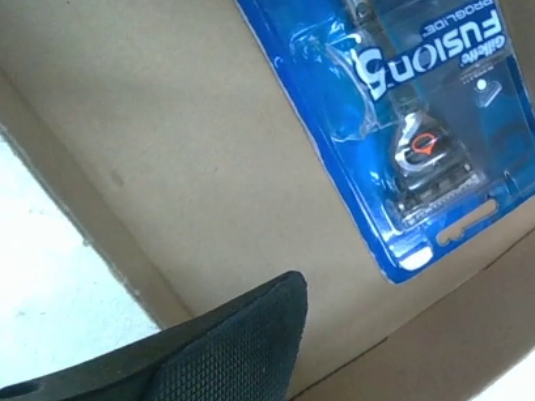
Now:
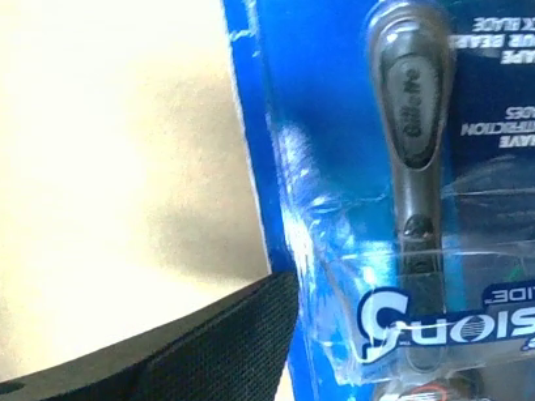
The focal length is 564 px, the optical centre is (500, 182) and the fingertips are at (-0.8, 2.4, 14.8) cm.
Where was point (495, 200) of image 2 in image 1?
out of view
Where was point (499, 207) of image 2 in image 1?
out of view
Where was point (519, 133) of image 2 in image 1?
out of view
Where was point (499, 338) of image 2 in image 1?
[443, 62]
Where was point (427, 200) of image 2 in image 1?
out of view
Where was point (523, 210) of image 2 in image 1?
out of view
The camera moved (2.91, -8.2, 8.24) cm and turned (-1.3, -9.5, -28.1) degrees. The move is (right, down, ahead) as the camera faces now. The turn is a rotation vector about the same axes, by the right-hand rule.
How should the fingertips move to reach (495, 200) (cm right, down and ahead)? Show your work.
In image 1: out of view, so can't triangulate
Depth by eye ≈ 14.3 cm
Right of the camera = (x − centre x) × depth / focal length = (495 − 500) × 14.3 / 564 = -0.1 cm
Down from the camera = (y − centre y) × depth / focal length = (200 − 182) × 14.3 / 564 = 0.5 cm
From the fingertips = (right, down, depth) − fingertips = (-0.1, 0.5, 14.3) − (-0.8, 2.4, 14.8) = (0.7, -1.9, -0.5) cm
Between the fingers? maybe
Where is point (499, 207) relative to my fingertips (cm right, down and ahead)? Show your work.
In image 1: out of view, so can't triangulate
Depth by eye ≈ 14.4 cm
Right of the camera = (x − centre x) × depth / focal length = (499 − 500) × 14.4 / 564 = 0.0 cm
Down from the camera = (y − centre y) × depth / focal length = (207 − 182) × 14.4 / 564 = 0.6 cm
From the fingertips = (right, down, depth) − fingertips = (0.0, 0.6, 14.4) − (-0.8, 2.4, 14.8) = (0.8, -1.8, -0.4) cm
Between the fingers? maybe
